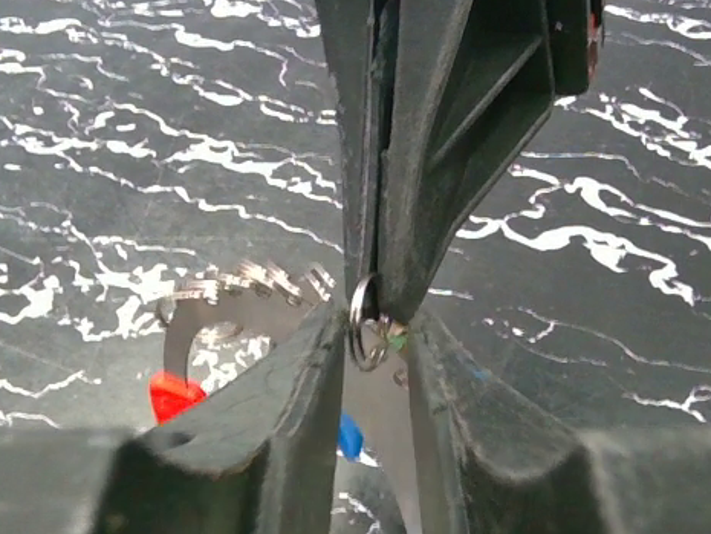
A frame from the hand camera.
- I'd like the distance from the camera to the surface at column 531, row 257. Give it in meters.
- Roughly 0.327 m.
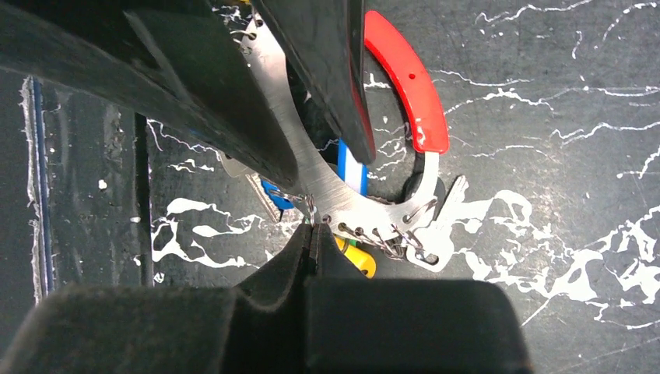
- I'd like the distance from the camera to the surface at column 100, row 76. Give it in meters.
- Roughly 0.072 m.
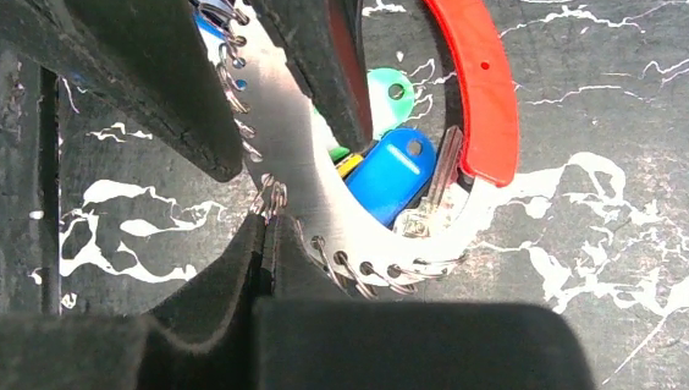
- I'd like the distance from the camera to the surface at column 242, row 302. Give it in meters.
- Roughly 0.083 m.
